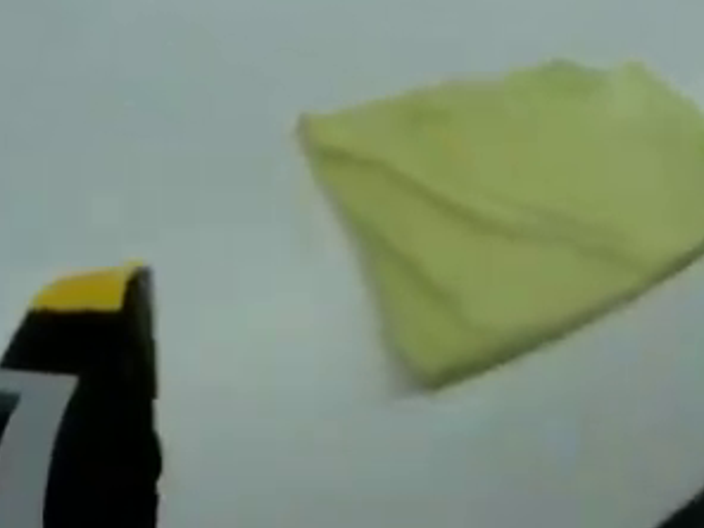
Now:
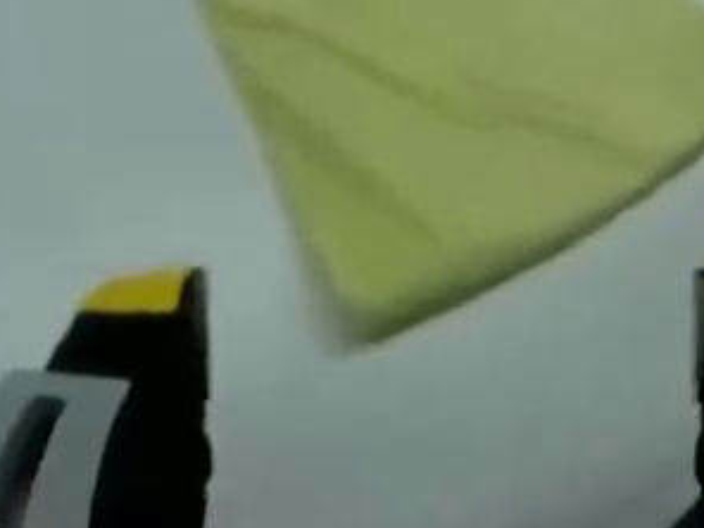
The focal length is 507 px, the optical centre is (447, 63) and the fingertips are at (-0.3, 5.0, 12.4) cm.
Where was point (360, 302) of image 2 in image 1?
[421, 364]
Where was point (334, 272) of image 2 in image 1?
[402, 343]
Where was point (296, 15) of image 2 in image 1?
[379, 153]
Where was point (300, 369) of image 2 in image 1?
[374, 406]
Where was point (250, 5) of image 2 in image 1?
[341, 145]
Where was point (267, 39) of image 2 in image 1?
[354, 173]
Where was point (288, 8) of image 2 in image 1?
[373, 147]
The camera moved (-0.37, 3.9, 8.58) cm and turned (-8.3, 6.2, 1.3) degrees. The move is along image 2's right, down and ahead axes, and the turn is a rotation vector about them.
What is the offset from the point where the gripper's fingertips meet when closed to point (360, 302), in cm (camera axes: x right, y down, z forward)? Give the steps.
Same point in image 1: (421, 364)
Lens distortion: too large to triangulate
Estimated depth ≈ 17.3 cm
Right of the camera ≈ -3.2 cm
Down from the camera ≈ 9.0 cm
From the fingertips = (right, down, depth) - fingertips = (-3.2, 9.0, 17.3) - (-0.3, 5.0, 12.4) = (-2.9, 4.0, 4.9) cm
If I closed now, would that point be between the fingertips? no
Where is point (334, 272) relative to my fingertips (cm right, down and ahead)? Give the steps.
Same point in image 1: (402, 343)
Lens distortion: too large to triangulate
Estimated depth ≈ 17.7 cm
Right of the camera ≈ -4.3 cm
Down from the camera ≈ 7.9 cm
From the fingertips = (right, down, depth) - fingertips = (-4.3, 7.9, 17.7) - (-0.3, 5.0, 12.4) = (-4.0, 2.9, 5.3) cm
If I closed now, would that point be between the fingertips? no
